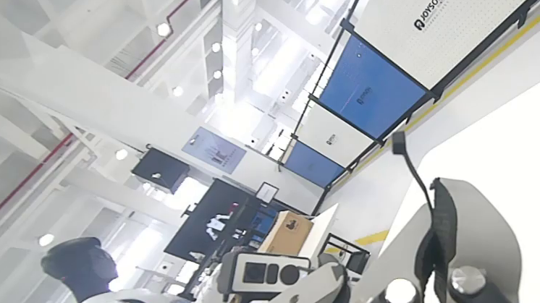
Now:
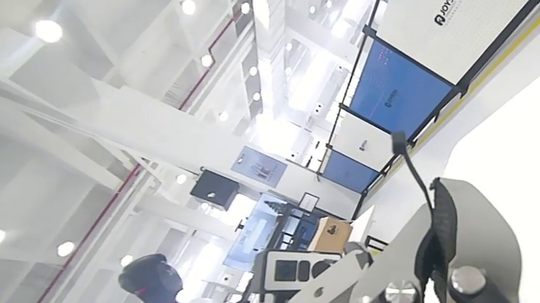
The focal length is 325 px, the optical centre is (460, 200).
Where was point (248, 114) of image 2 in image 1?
[206, 92]
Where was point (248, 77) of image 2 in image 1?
[210, 53]
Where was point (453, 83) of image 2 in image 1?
[427, 88]
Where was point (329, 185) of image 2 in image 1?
[291, 177]
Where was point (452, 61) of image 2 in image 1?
[428, 67]
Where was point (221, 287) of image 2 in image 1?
[158, 276]
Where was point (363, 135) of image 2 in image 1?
[332, 129]
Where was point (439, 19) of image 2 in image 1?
[418, 24]
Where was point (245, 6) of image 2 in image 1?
out of view
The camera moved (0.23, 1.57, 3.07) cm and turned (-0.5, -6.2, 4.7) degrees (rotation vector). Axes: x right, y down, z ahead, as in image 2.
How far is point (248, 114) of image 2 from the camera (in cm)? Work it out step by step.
In image 1: (206, 92)
Lens distortion: small
With the camera's turn undone = (206, 92) rotated by (0.5, 6.2, -4.7) degrees = (251, 115)
Shift in x = 251 - 248 = 3 px, too small to triangulate
Depth ≈ 517.9 cm
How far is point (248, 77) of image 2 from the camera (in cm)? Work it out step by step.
In image 1: (210, 53)
Lens distortion: small
With the camera's turn undone = (210, 53) rotated by (0.5, 6.2, -4.7) degrees = (251, 79)
Shift in x = 251 - 248 = 3 px, too small to triangulate
Depth ≈ 505.6 cm
